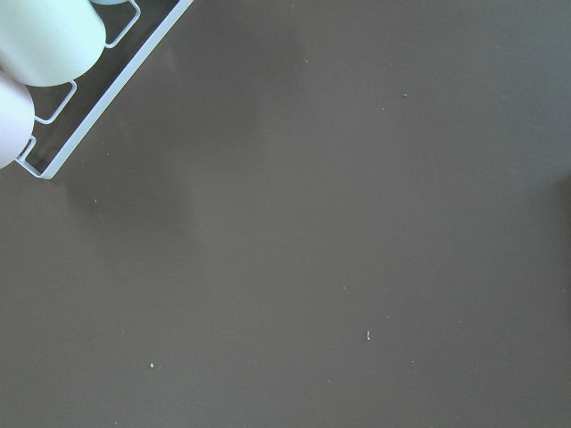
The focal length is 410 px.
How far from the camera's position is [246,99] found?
14.44 inches

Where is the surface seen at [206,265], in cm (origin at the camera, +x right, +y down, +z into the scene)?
(-6.9, 4.3, 36.2)

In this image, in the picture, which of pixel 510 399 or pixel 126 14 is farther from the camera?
pixel 126 14

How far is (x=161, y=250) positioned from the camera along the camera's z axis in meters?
0.365

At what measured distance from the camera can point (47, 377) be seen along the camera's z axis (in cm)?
36.5

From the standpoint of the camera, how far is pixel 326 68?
1.194 feet

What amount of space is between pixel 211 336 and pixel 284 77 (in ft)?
0.772

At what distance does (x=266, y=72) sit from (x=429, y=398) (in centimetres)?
31.1

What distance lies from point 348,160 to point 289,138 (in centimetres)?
5.5

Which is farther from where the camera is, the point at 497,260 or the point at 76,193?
the point at 76,193

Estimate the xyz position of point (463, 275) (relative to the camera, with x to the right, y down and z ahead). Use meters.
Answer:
(0.149, 0.050, 0.348)

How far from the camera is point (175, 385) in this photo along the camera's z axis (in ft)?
1.175

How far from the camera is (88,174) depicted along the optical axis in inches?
14.64

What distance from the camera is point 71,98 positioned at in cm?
37.5

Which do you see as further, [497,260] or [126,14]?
[126,14]

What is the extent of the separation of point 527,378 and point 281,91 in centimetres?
31.9

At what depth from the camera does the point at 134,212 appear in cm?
36.8

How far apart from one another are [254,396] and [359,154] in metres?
0.226

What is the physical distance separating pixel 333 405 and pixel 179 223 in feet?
0.667

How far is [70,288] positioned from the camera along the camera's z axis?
368 mm

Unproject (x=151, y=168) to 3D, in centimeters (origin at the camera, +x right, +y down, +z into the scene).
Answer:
(-12.0, -4.3, 36.9)
